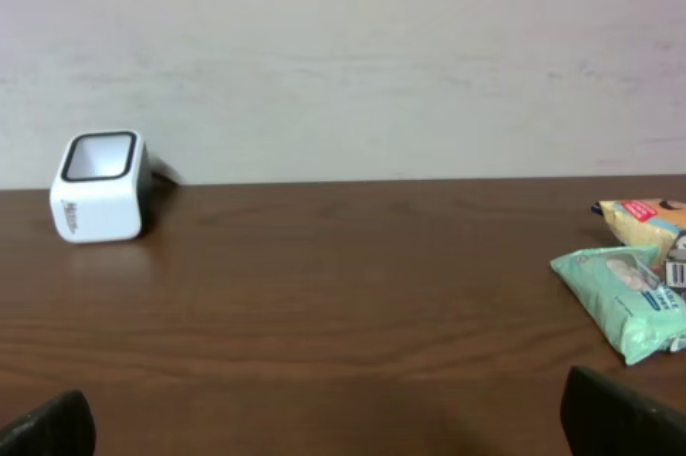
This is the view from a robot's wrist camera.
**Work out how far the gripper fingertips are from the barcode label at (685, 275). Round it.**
35 centimetres

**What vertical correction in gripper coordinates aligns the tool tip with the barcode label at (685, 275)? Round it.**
down by 8 centimetres

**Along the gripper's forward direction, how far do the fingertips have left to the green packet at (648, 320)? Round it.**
20 centimetres

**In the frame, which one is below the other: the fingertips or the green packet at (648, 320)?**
the fingertips

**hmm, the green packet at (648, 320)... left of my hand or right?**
right

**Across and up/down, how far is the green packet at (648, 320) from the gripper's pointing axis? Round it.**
right by 23 centimetres, down by 11 centimetres

